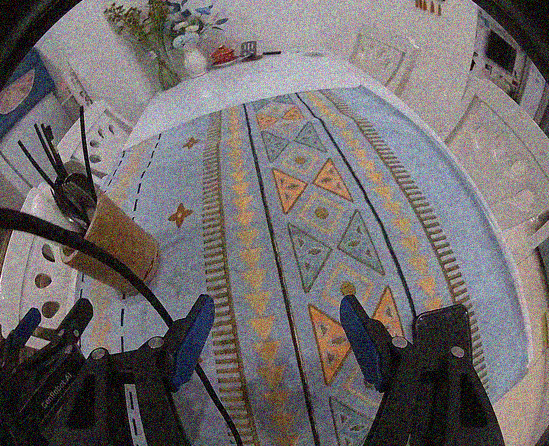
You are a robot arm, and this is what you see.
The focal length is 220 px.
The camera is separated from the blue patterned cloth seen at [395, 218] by twenty-three centimetres.
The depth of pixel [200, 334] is nine centimetres.
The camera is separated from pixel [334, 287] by twenty centimetres.
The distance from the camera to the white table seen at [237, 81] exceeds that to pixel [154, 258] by thirty-two centimetres.
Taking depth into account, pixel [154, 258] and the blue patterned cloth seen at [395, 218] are thirty centimetres apart.
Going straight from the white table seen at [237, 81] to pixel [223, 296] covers sixty-three centimetres.
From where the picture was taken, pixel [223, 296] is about twenty-one centimetres away.
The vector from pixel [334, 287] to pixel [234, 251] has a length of twelve centimetres.
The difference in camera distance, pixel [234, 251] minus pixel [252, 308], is four centimetres.
